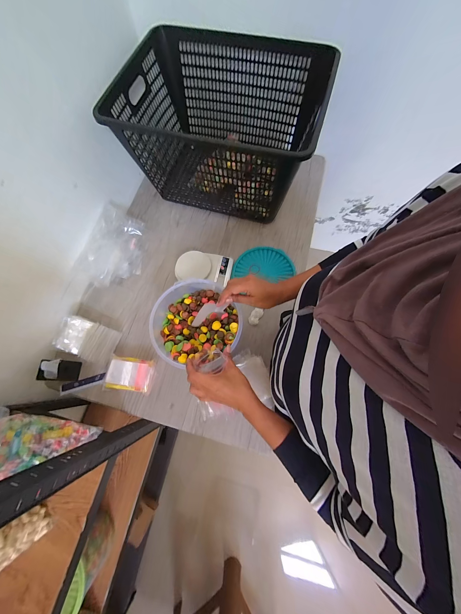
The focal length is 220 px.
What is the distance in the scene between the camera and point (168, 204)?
32.95 inches

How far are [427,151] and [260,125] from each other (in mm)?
622

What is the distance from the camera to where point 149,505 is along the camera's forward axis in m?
1.036

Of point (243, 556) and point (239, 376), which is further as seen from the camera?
point (243, 556)

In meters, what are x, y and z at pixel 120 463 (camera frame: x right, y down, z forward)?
(-0.412, 0.589, 0.824)

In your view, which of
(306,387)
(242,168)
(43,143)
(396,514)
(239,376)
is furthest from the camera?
(43,143)

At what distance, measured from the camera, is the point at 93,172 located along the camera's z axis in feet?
3.350

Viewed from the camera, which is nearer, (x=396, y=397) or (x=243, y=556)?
(x=396, y=397)

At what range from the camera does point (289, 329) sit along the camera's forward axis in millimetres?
372

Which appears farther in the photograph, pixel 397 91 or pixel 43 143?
pixel 43 143

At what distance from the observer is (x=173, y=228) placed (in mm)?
804

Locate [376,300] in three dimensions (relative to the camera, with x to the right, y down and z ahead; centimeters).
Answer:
(15.1, -0.6, 22.7)

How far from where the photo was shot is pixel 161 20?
2.334ft

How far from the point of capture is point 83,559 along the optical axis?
60.4 centimetres

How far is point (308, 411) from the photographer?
10.16 inches

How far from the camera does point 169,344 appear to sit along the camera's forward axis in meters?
0.532

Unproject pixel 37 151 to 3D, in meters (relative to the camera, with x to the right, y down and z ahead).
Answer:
(-0.791, -0.639, 0.897)

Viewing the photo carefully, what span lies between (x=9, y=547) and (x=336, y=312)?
2.334 ft

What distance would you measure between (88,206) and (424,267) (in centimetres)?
130.5

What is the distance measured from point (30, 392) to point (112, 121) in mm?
745

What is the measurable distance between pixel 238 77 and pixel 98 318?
0.903 m

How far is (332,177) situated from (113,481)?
5.075 ft

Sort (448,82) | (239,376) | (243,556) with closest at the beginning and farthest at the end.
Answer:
(239,376) < (448,82) < (243,556)
